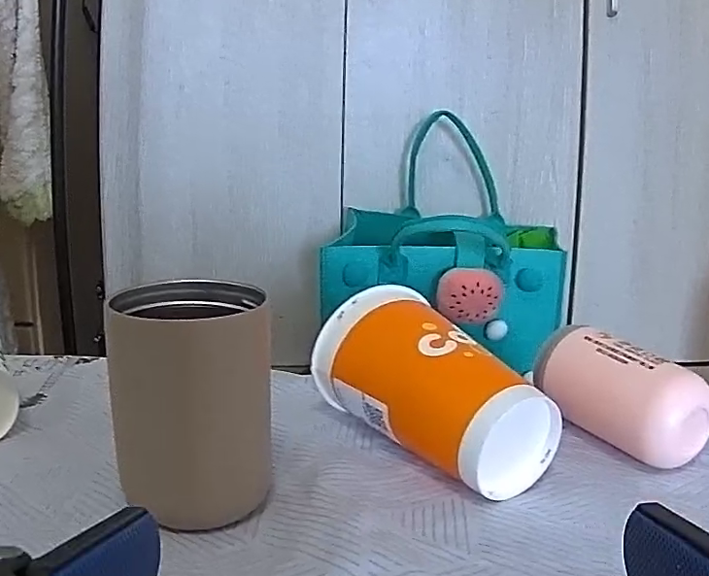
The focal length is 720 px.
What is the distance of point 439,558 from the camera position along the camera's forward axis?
30.0cm

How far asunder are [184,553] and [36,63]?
85.0 cm

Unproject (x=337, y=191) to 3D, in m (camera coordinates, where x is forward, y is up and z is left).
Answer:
(1.036, 0.139, 0.025)

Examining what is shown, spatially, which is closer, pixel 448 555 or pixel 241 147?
pixel 448 555

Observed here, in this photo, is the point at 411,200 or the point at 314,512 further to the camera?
the point at 411,200

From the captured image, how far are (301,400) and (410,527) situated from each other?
0.559 feet

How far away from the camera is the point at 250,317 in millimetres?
301

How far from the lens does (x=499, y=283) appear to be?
846 mm

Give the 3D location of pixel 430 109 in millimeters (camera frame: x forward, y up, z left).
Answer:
(1017, 259, -108)

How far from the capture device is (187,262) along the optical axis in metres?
1.05

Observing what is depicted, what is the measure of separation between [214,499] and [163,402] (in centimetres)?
5.2

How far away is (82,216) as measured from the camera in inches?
48.03

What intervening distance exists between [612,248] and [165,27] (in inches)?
29.52

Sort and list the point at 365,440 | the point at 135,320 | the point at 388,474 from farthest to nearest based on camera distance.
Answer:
the point at 365,440, the point at 388,474, the point at 135,320

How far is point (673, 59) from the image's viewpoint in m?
1.02

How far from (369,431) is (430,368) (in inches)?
3.04

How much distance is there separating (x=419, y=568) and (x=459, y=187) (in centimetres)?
79.6

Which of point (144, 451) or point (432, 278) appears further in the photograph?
point (432, 278)

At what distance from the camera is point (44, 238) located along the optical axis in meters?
1.19

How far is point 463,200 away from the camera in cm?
103.6

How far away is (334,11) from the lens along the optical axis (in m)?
0.98

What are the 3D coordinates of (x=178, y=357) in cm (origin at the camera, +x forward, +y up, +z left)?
(29.0, -2.8, 7.3)

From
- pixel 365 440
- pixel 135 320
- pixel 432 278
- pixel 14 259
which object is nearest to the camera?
pixel 135 320
